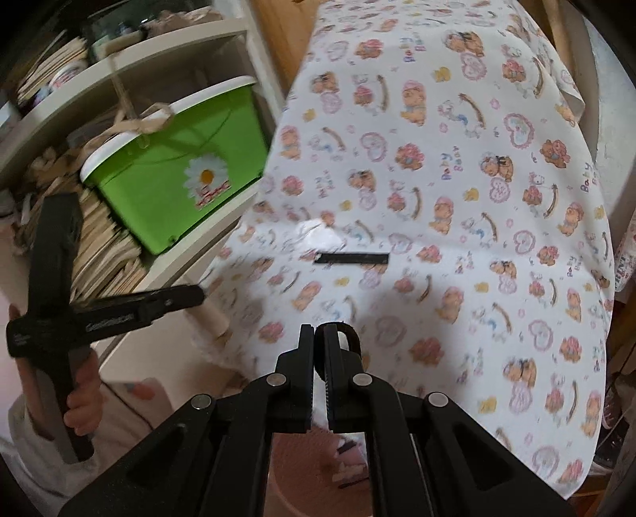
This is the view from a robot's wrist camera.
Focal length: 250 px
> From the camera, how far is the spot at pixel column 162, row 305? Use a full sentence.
In camera coordinates, the spot at pixel column 162, row 305 has a depth of 15.4 centimetres.
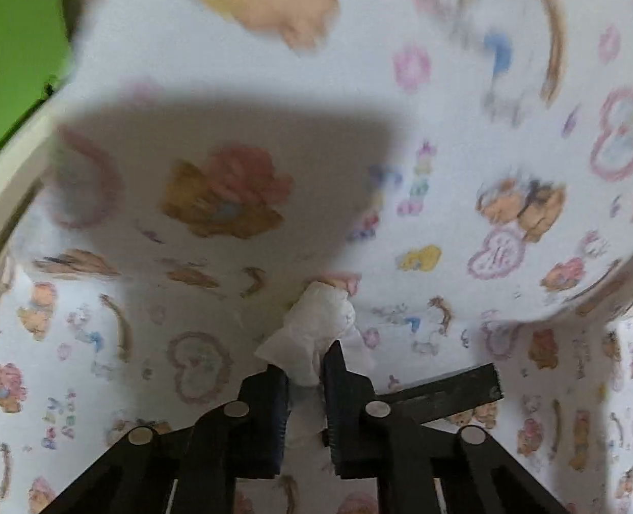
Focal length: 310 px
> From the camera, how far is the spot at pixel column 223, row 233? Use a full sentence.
In camera coordinates, the spot at pixel column 223, row 233 has a depth of 8.4 centimetres.
